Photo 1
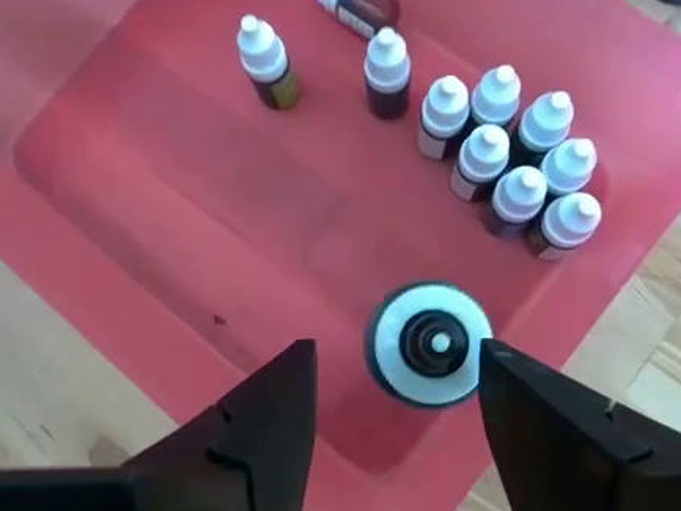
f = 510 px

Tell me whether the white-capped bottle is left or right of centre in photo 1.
right

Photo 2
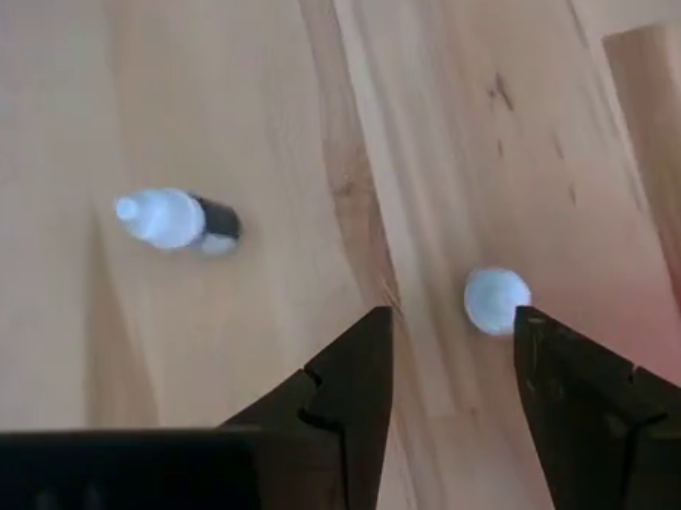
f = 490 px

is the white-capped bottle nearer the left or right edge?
left

